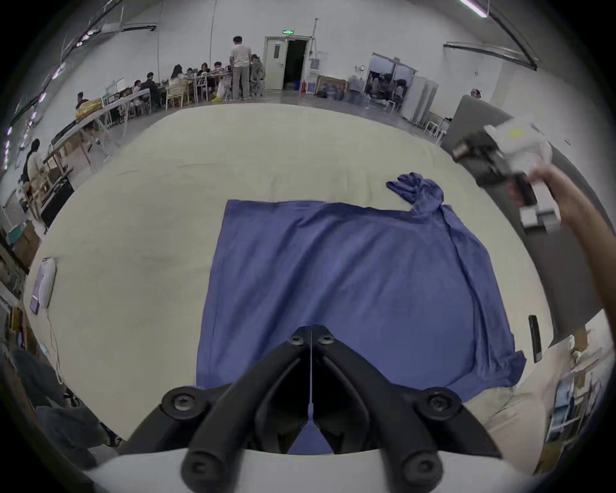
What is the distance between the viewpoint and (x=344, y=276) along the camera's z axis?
245 millimetres

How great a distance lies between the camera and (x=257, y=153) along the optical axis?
43.3cm

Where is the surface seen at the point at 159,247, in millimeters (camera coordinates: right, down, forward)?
(-238, 1, 230)

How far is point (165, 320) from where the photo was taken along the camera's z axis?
171mm

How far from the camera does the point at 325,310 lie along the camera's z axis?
0.215 meters

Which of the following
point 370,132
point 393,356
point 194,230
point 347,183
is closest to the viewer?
point 393,356

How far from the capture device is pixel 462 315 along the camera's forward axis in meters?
0.228

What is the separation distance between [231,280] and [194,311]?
64 mm

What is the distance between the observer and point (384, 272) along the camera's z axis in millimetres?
257

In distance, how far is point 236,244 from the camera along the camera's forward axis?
253 mm

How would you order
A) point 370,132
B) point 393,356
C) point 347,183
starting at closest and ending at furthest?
point 393,356 < point 347,183 < point 370,132

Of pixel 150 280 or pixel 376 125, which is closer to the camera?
pixel 150 280

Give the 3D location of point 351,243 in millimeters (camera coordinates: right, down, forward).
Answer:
(67, -6, 277)

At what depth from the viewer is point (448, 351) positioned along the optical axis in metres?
0.191

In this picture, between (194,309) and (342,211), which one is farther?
(342,211)

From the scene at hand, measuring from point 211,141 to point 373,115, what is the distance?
16.566 feet

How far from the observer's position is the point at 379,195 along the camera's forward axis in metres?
0.388

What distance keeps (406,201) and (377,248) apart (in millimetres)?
205

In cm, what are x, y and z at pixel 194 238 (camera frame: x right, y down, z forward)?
(-17.8, -1.3, 25.1)

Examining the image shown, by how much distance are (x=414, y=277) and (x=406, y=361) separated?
0.132 m

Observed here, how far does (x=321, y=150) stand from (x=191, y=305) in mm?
503

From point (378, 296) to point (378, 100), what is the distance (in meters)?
7.544

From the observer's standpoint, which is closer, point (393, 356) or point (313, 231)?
point (393, 356)
